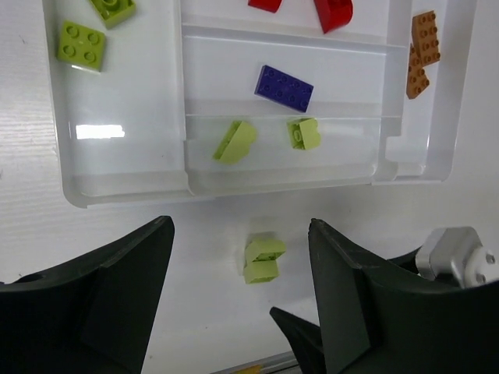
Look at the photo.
The span of the purple brick from edge to edge is three centimetres.
Measured from the camera, the tray at [383, 136] is forty centimetres away.
As far as I can tell, the yellow-green lego at [82, 44] is twenty-six centimetres from the camera.
The photo places the purple brick at a depth of thirty-three centimetres.
